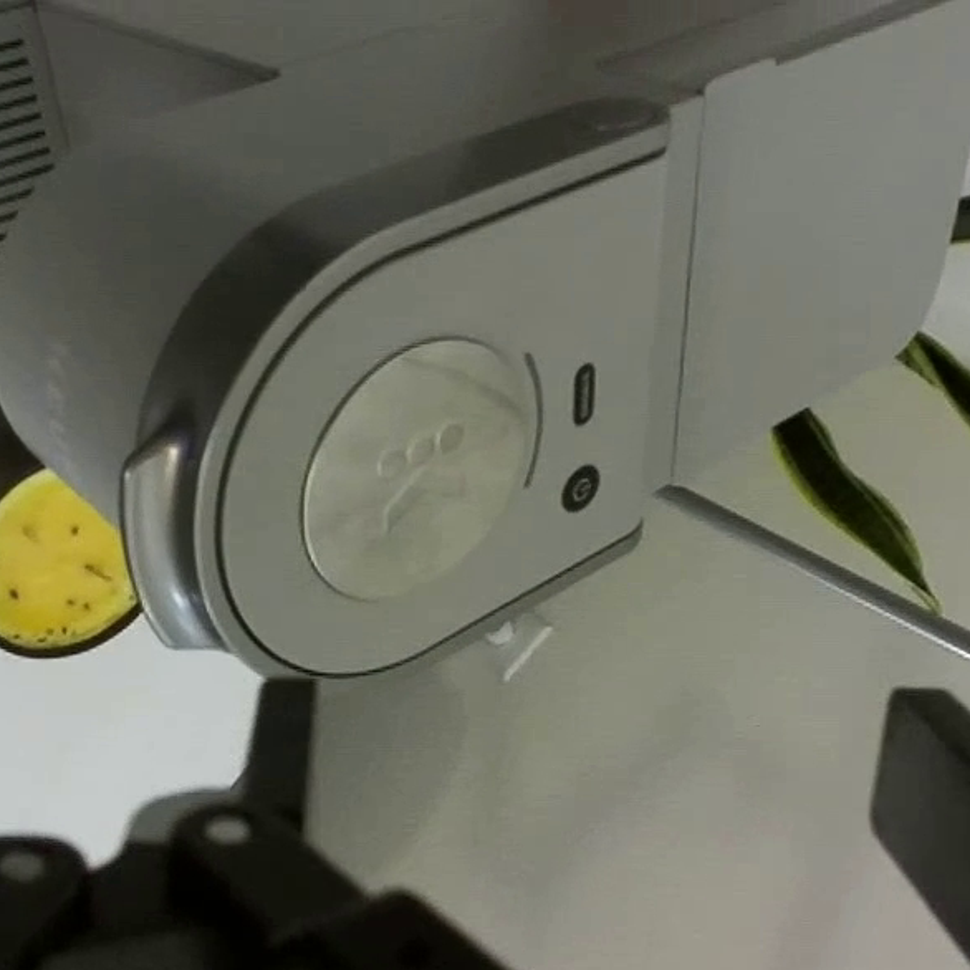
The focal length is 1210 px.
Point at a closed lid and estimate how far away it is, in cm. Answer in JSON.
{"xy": [422, 449], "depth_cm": 26.3}
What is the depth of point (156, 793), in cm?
71.5
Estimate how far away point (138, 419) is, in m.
0.233
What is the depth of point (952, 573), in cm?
107.1
